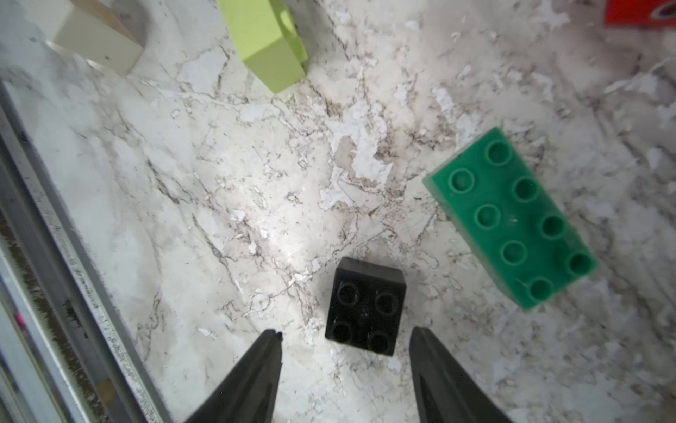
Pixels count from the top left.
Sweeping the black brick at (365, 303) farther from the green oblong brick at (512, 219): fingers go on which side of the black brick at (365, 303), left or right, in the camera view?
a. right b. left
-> a
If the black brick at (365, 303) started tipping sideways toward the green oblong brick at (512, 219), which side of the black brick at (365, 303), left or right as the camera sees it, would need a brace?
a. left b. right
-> b
